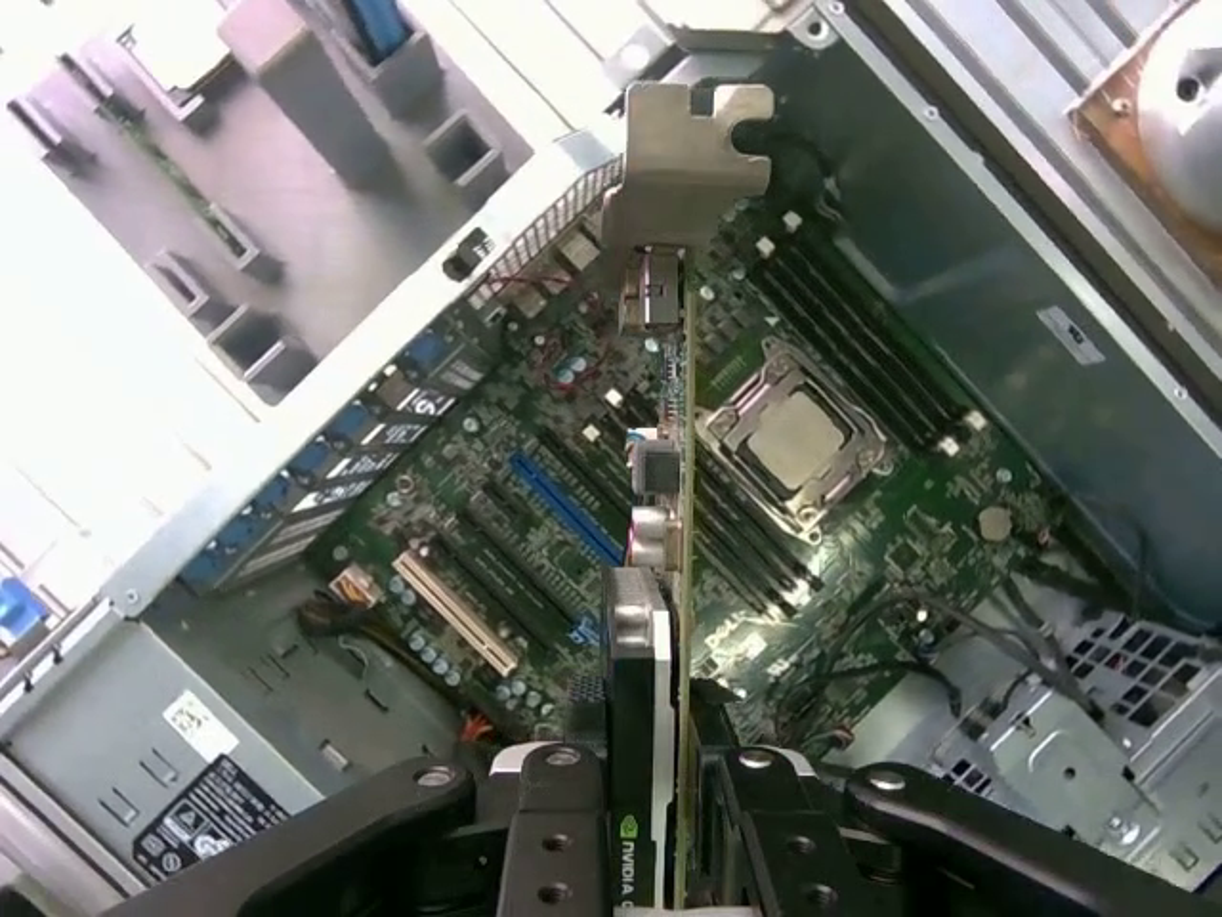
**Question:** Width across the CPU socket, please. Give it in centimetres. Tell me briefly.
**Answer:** Approximately 8.4 cm.

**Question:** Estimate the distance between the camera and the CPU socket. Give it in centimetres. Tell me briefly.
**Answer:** 41.1 cm, roughly.

